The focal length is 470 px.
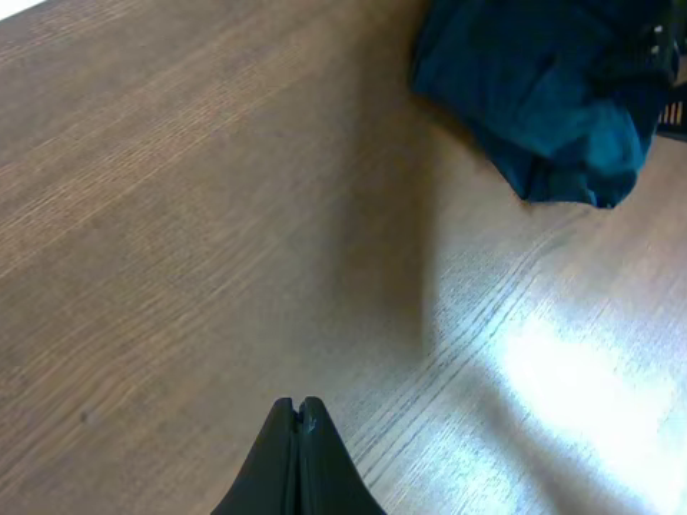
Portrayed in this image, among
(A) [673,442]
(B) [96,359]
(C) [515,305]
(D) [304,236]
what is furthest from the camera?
(A) [673,442]

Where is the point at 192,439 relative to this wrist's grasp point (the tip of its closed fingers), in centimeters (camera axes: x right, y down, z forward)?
(-9.0, 8.6, 20.1)

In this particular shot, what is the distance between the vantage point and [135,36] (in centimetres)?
33.5

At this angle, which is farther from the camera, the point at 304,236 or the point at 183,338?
the point at 304,236

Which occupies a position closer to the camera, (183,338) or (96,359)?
(96,359)

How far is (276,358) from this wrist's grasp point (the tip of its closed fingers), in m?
0.24

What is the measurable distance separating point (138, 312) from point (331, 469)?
26.9 cm

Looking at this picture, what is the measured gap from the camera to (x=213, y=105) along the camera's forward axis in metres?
0.35

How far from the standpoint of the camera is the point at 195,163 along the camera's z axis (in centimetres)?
33.4

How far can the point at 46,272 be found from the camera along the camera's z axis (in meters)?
0.28

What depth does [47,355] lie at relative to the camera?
27.0 centimetres

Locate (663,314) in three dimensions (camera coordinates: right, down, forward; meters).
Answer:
(0.330, 0.059, 0.507)

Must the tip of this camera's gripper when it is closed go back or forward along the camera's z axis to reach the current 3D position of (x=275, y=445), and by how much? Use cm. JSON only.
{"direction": "back", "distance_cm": 2.3}

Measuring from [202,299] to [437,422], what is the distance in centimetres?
20.6

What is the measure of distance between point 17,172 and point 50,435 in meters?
0.17

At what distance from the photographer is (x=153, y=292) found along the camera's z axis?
304mm

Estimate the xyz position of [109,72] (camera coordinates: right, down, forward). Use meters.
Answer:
(-0.170, -0.135, 0.322)

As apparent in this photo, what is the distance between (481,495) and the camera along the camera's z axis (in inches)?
14.75

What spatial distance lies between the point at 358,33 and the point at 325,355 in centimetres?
28.8

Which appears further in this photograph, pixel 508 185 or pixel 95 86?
pixel 508 185

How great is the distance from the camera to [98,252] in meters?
0.29

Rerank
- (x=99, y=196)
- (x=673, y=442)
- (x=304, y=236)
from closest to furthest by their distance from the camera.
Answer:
(x=99, y=196) < (x=304, y=236) < (x=673, y=442)

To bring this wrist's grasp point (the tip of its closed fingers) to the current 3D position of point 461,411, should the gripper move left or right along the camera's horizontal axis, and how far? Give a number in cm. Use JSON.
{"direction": "right", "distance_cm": 10.4}

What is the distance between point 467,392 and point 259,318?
0.602ft

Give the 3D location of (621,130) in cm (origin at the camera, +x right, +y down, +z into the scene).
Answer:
(24.6, -11.2, 43.2)

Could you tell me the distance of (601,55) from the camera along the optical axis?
0.46m

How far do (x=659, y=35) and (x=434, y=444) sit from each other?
38.1 centimetres
